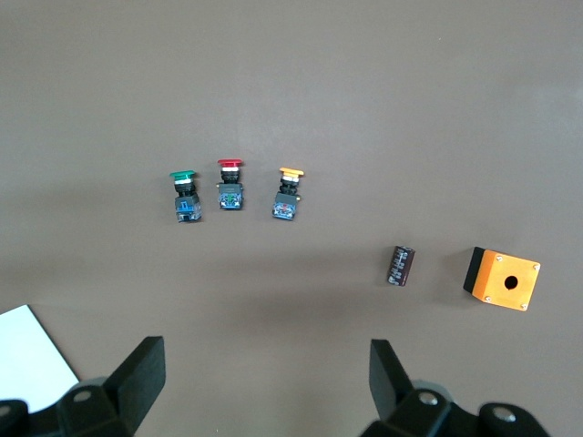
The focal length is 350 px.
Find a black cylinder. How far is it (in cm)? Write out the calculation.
Location: (401, 265)
Endpoints: (394, 285), (405, 247)
Apparent size = √((405 − 394)² + (285 − 247)²) = 40 px
Real size ≈ 6.3 cm
Depth = focal length × real size / apparent size = 350 × 6.3 / 40 = 55.1 cm
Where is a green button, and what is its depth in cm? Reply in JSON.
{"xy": [185, 196], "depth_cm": 55.0}
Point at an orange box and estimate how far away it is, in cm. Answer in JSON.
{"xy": [504, 278], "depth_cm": 52.9}
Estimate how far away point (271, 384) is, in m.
0.61
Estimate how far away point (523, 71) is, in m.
0.55
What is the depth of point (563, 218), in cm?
57.9
